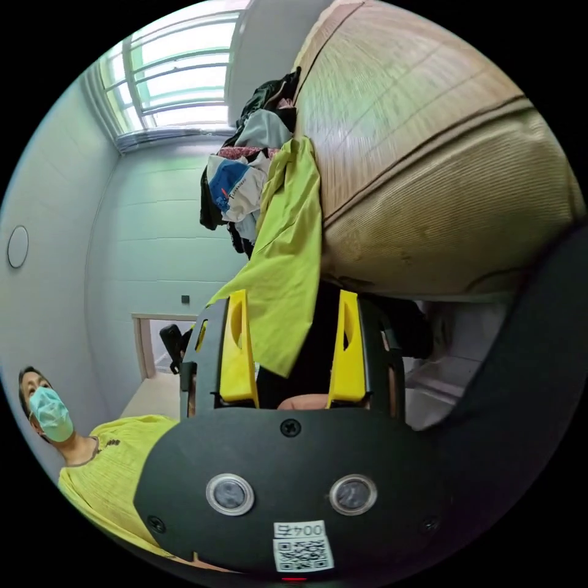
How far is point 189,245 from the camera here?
205.7 centimetres

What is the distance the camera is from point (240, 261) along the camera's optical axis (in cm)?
227.7

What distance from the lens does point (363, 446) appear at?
0.04m

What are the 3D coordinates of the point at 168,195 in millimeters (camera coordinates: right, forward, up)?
(-1878, 1881, 1568)

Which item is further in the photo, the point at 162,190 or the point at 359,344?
the point at 162,190

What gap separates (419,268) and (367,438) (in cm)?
18.0

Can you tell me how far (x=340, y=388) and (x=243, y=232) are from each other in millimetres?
1101

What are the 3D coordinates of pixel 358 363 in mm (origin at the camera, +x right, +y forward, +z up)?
(29, 70, -29)

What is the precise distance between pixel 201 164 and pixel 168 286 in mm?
1961

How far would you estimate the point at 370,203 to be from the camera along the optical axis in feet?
0.49

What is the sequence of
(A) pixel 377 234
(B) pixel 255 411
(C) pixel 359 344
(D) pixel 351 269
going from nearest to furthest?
(B) pixel 255 411 → (C) pixel 359 344 → (A) pixel 377 234 → (D) pixel 351 269

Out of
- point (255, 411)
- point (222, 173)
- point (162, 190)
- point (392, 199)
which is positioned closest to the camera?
point (255, 411)

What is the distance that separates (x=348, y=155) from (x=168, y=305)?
2629mm

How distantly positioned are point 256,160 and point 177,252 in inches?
80.50

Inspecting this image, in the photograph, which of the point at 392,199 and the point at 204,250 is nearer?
the point at 392,199

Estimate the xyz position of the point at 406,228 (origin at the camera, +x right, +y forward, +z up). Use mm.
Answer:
(104, 129, 65)

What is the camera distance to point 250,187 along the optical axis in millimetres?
667

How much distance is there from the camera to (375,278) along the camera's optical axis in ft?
0.75

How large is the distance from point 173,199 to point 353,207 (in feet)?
9.45

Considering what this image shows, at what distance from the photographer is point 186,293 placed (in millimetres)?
2098

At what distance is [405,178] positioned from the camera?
4.01 inches

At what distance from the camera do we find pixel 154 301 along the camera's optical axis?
1963 mm

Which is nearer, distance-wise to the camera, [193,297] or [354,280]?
[354,280]
